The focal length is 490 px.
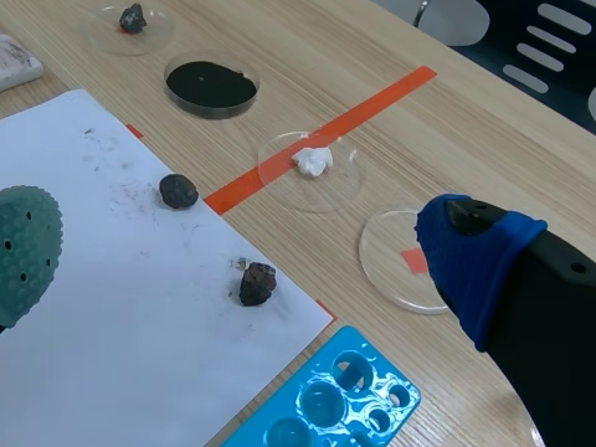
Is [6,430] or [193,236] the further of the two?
[193,236]

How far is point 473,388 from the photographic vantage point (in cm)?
32.5

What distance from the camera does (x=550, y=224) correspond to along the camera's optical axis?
431 mm

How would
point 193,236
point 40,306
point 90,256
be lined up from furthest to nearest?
point 193,236 > point 90,256 > point 40,306

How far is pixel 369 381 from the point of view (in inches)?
9.58

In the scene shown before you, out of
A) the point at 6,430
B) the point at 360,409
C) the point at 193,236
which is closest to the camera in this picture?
the point at 360,409

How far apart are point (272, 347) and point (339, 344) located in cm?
7.2

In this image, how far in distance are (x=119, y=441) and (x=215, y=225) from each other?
155 mm

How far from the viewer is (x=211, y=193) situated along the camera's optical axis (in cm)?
37.8

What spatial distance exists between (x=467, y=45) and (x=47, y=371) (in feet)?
4.03

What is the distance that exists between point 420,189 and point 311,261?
0.13m

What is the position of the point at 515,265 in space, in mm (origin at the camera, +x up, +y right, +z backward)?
(-7, 39, -88)

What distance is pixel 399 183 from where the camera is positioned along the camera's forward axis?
16.73 inches

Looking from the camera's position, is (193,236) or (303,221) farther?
(303,221)

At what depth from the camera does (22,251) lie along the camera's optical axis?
9.7 cm

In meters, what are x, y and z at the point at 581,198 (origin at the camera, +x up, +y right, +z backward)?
(0.024, 0.268, -0.461)

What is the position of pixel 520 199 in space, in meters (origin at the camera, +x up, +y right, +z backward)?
(0.022, 0.202, -0.443)

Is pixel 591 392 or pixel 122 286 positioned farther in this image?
pixel 122 286

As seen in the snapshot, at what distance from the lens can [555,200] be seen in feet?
1.48

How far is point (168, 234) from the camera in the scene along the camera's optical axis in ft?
1.14

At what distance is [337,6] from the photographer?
58.8cm

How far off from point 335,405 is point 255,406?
7.5 cm
